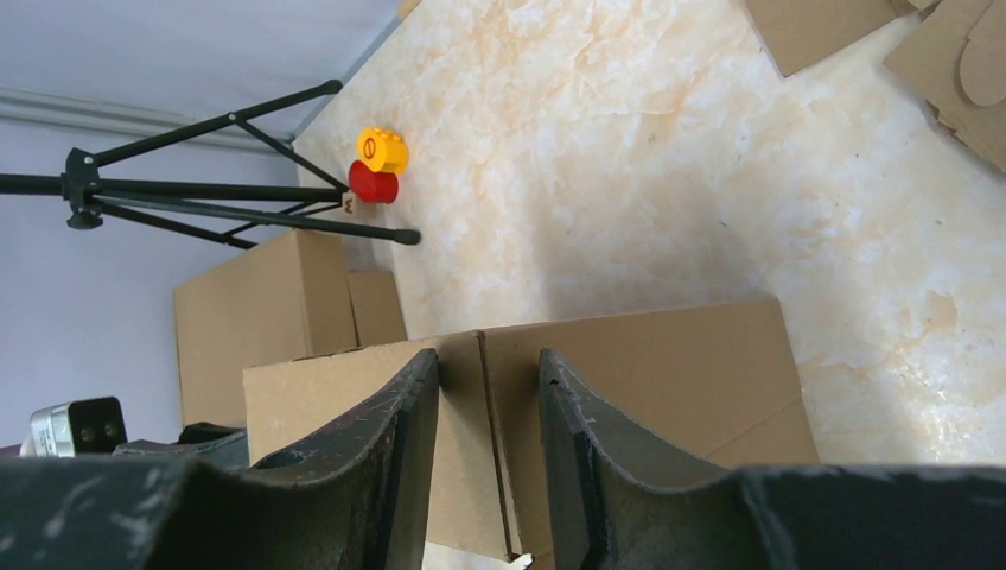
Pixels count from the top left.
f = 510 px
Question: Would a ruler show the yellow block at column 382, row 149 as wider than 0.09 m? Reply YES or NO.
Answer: NO

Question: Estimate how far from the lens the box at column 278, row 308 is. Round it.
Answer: 0.54 m

